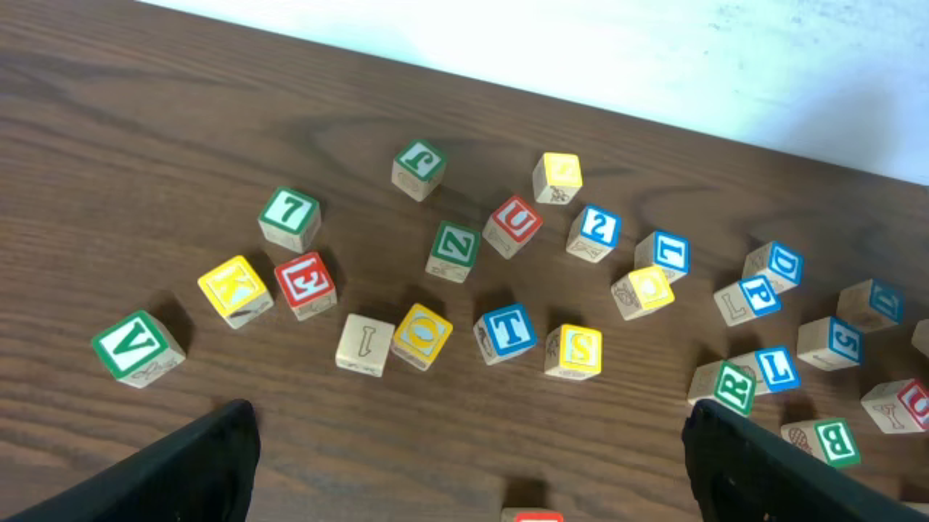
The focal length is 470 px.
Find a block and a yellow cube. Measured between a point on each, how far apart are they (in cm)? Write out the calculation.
Block: pixel (140, 353), depth: about 26.1 cm
Yellow cube: pixel (421, 335), depth: about 29.9 cm
Difference in the image plane: about 15.4 cm
Depth difference = 29.9 - 26.1 = 3.8 cm
Distance = sqrt(difference in the image plane^2 + depth difference^2) = sqrt(15.4^2 + 3.8^2) = 15.9 cm
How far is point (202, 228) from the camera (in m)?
0.33
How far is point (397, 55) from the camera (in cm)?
42.3
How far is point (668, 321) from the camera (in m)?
0.38
